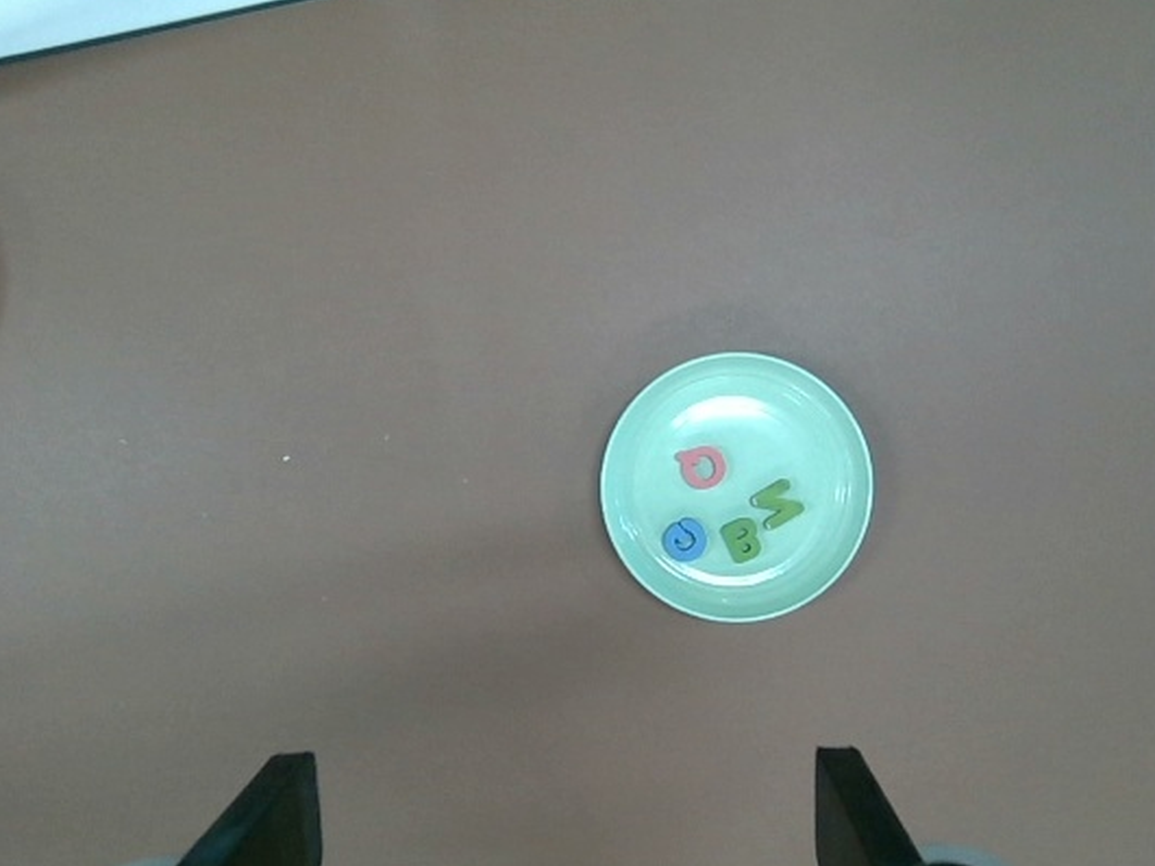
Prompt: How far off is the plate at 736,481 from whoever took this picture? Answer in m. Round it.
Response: 0.64

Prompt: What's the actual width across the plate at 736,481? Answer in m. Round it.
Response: 0.20

